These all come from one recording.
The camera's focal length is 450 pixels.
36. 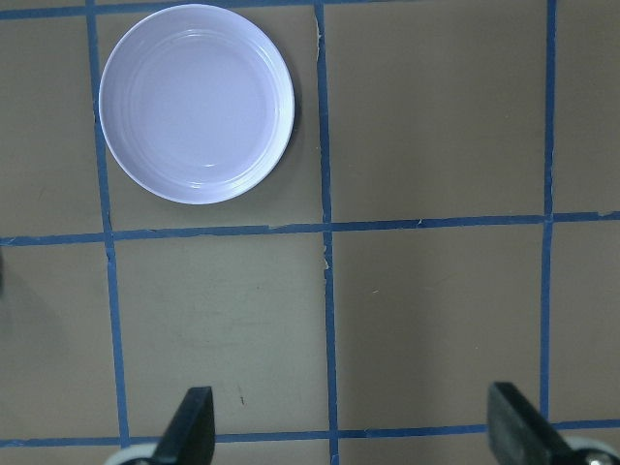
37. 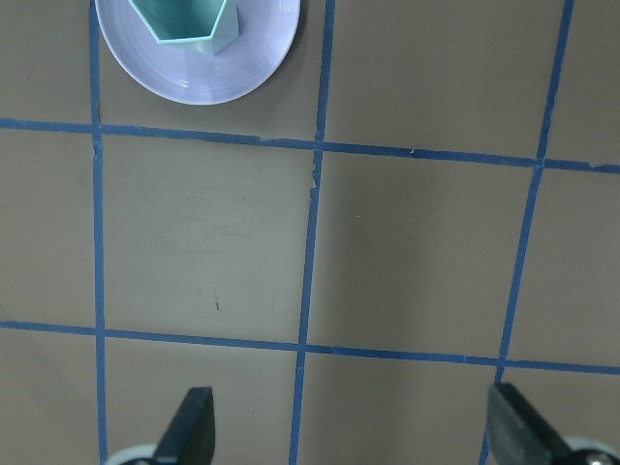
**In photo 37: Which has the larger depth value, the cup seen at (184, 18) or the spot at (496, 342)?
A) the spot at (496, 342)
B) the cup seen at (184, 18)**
A)

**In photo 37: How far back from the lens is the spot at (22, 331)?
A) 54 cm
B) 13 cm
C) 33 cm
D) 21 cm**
A)

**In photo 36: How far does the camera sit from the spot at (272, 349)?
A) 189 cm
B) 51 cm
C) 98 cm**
B)

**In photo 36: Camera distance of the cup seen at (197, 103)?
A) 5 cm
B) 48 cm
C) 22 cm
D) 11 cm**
B)

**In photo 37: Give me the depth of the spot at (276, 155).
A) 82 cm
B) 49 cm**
B)

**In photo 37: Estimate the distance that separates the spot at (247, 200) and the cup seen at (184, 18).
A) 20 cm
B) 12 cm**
A)

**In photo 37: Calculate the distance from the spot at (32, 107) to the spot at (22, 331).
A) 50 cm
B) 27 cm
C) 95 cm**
B)

